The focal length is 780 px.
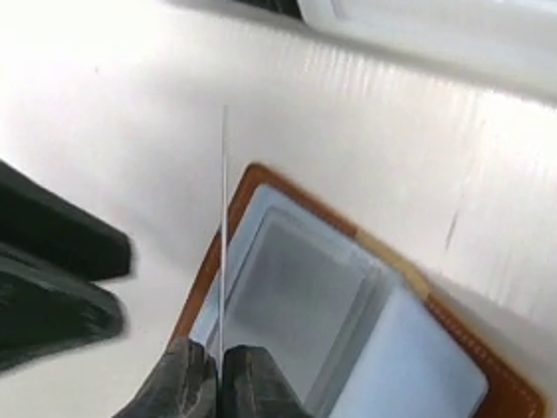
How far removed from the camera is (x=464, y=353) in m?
0.243

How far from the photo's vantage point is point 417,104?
27.2 centimetres

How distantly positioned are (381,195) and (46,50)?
0.237m

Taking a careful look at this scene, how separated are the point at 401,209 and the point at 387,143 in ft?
0.079

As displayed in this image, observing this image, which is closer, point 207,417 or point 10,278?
point 207,417

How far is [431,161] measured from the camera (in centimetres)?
26.6

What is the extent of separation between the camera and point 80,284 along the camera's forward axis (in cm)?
23.2

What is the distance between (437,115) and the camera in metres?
0.267

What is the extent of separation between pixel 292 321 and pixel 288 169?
6.0cm

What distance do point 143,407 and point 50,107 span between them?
1.141 ft

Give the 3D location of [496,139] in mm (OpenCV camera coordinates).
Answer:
(69, -22, 252)

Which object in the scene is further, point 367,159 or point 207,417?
point 367,159

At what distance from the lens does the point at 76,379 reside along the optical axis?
386 millimetres

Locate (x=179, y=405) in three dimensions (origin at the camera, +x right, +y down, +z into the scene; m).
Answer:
(-0.013, 0.026, 0.101)

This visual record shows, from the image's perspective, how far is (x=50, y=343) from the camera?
231 millimetres

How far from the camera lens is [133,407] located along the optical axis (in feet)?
0.332

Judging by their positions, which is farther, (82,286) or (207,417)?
(82,286)

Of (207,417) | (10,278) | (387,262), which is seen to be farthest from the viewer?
(387,262)

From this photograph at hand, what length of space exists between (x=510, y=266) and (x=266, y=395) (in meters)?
0.155

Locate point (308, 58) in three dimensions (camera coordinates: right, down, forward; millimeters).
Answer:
(11, -58, 306)

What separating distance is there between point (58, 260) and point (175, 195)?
9.8 cm

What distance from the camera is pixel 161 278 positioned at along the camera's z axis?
0.349m

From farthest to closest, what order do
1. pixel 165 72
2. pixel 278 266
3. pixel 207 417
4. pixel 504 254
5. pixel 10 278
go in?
pixel 165 72 > pixel 278 266 > pixel 504 254 > pixel 10 278 > pixel 207 417
